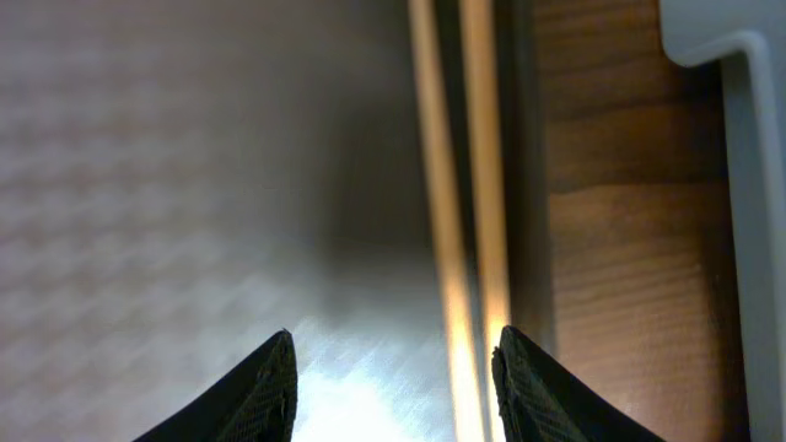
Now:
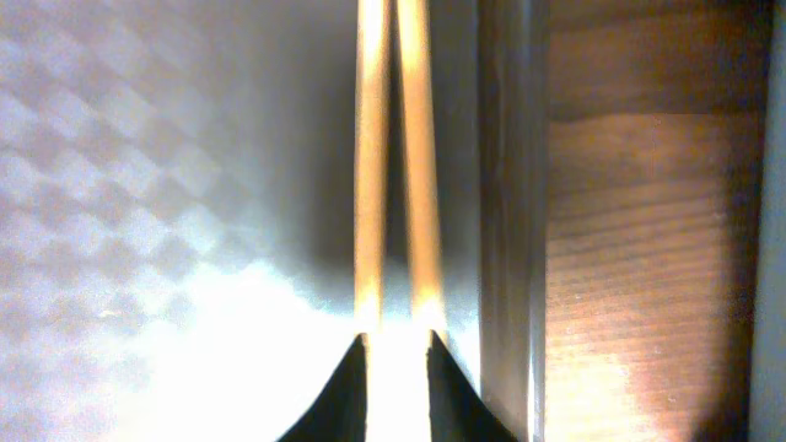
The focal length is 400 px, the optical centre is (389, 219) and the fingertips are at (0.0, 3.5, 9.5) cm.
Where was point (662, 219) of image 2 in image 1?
[651, 271]
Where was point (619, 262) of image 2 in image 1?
[618, 310]
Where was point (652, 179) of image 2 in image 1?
[639, 238]
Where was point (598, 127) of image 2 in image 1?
[590, 196]
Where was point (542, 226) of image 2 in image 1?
[550, 281]
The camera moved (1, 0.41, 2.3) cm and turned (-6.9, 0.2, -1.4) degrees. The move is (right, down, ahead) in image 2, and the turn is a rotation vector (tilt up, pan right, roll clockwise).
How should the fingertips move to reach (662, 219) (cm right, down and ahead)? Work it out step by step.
Match in image 1: (651, 271)
Lens distortion: small
With the camera's turn undone = (651, 271) rotated by (6.9, -0.2, 1.4) degrees = (646, 229)
Disparity in x = 646 - 662 = -16 px
Pixels from centre = 646 - 389 = 257 px
Depth = (focal length * move right - pixels from centre * move ahead) / disparity = (400 * 1 - 257 * 2.3) / (-16) = (400 - 591.1) / (-16) = -191.1 / (-16) = 11.9 cm
Right of the camera = (x - centre x) * depth / focal length = (662 - 389) * 11.9 / 400 = 8.1 cm
Down from the camera = (y - centre y) * depth / focal length = (219 - 219) * 11.9 / 400 = 0.0 cm
From the fingertips = (right, down, depth) - fingertips = (8.1, 0.0, 11.9) - (0.0, 3.5, 9.5) = (8.1, -3.5, 2.4) cm
If I closed now, would that point be between the fingertips? no
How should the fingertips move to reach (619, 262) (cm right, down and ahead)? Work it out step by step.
Match in image 1: (618, 310)
Lens distortion: small
With the camera's turn undone = (618, 310) rotated by (6.9, -0.2, 1.4) degrees = (610, 266)
Disparity in x = 610 - 619 = -9 px, too small to triangulate
Depth ≈ 12.5 cm
Right of the camera = (x - centre x) * depth / focal length = (619 - 389) * 12.5 / 400 = 7.2 cm
Down from the camera = (y - centre y) * depth / focal length = (262 - 219) * 12.5 / 400 = 1.3 cm
From the fingertips = (right, down, depth) - fingertips = (7.2, 1.3, 12.5) - (0.0, 3.5, 9.5) = (7.2, -2.2, 3.0) cm
If I closed now, would that point be between the fingertips? no
